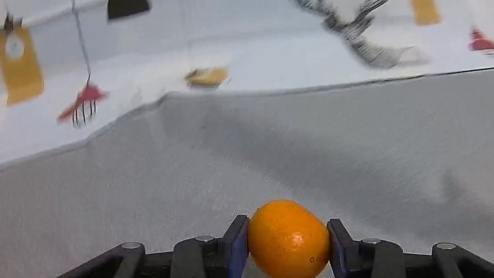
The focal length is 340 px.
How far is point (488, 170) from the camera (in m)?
0.232
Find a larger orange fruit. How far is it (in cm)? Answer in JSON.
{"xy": [288, 243], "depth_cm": 11.4}
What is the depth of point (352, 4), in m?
0.449
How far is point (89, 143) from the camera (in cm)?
26.9
